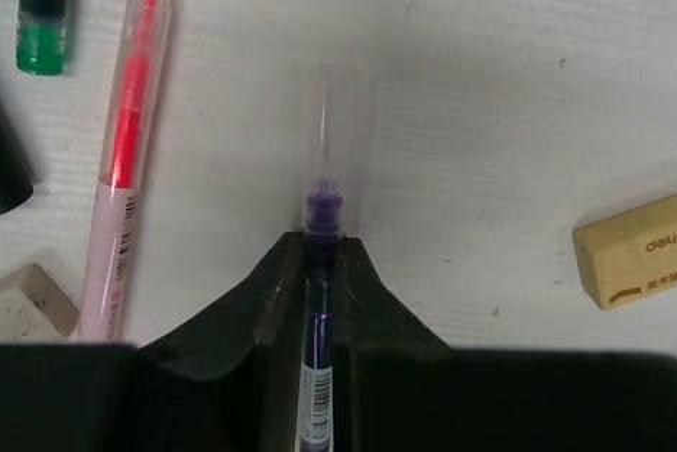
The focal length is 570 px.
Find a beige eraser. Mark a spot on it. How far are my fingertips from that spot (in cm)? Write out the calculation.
Where the fingertips would meet: at (319, 247), depth ≈ 14.9 cm
Beige eraser: at (650, 249), depth ≈ 14.8 cm
Forward = object depth - fingertip depth = 14.8 - 14.9 = -0.1 cm
Right of the fingertips ≈ 8.7 cm
Down from the fingertips ≈ 0.1 cm
Total distance = sqrt(forward^2 + right^2 + down^2) = sqrt((-0.1)^2 + 8.7^2 + 0.1^2) = 8.7 cm
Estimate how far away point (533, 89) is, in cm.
13.9
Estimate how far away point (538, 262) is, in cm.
16.1
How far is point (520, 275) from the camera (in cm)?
16.2
